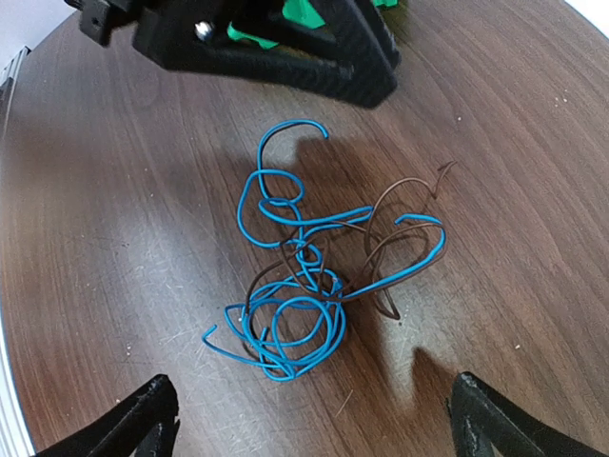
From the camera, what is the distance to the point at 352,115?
0.209 meters

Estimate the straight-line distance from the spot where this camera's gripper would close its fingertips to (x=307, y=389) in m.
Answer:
0.081

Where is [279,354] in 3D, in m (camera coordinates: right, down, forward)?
(-0.017, 0.072, 0.173)

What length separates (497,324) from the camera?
0.505 feet

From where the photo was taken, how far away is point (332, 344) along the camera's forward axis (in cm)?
16.9

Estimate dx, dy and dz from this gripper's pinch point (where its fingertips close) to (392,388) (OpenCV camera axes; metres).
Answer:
(0.043, 0.033, 0.064)

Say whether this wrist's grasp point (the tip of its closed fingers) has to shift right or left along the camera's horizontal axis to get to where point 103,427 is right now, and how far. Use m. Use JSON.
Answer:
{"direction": "left", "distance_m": 0.052}

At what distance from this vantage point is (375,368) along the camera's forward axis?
16.1 centimetres

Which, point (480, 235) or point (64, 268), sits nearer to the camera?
point (480, 235)

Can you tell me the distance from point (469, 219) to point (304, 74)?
130 mm

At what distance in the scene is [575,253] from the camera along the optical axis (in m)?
0.153

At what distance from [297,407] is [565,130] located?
0.258 metres

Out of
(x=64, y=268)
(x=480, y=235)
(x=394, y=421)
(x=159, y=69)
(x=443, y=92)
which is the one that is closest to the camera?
(x=394, y=421)

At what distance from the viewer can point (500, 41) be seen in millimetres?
208

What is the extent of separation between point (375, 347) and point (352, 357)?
0.014 metres

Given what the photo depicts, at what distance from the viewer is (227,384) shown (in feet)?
0.566

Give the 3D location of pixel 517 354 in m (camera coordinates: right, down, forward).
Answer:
(0.117, 0.072, 0.146)

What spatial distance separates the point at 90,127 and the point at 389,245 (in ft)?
0.997

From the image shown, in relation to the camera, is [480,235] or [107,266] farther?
[107,266]

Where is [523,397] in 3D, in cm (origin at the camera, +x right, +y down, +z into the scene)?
(12.2, 9.7, 13.7)

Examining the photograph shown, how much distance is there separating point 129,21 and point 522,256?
0.219 m

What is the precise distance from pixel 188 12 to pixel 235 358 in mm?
172

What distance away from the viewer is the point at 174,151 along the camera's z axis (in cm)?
23.0

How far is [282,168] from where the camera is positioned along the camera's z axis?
0.679 feet

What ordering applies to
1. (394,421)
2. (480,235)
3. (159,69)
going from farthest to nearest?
(159,69), (480,235), (394,421)

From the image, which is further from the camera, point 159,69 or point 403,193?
point 159,69

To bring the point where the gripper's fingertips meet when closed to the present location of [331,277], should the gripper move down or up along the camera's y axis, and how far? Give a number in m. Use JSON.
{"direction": "up", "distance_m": 0.026}
